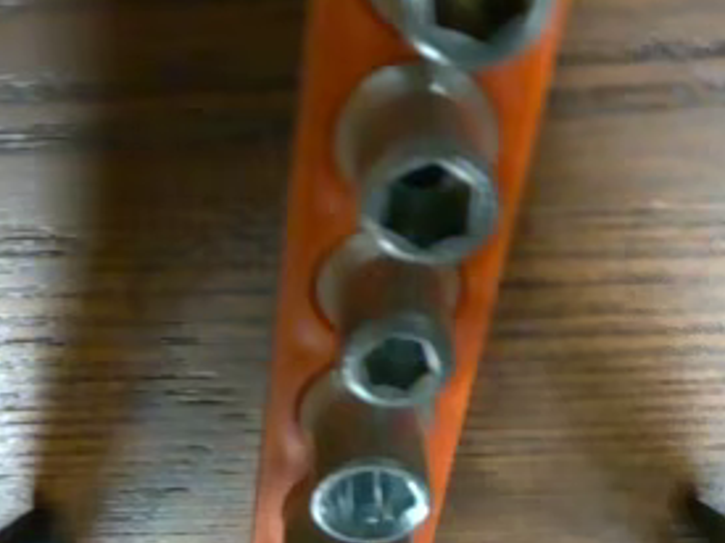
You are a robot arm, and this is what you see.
### Depth reading at the point at (1, 454)?
around 4 inches

### Depth reading at the point at (610, 383)?
around 3 inches

### Depth reading at the point at (597, 438)?
around 3 inches

### Depth reading at the point at (54, 69)?
around 3 inches

